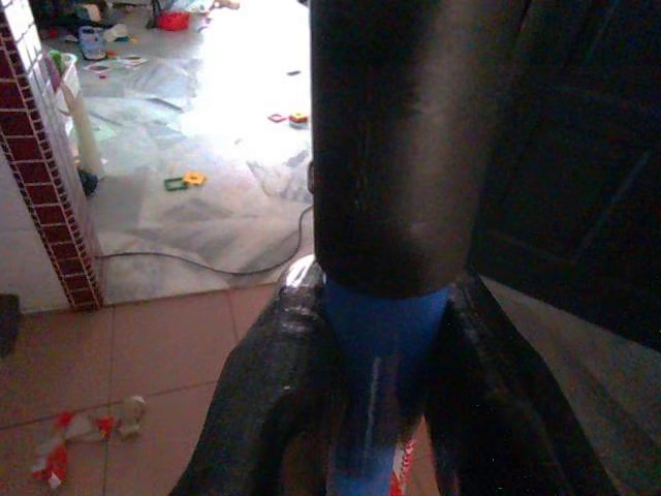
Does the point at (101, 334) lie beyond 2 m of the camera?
No.

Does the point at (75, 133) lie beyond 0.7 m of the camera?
Yes.

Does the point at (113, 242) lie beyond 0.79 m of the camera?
Yes.

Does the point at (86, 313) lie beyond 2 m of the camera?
No.

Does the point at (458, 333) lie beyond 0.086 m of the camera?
No.

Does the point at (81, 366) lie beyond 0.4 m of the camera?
Yes.

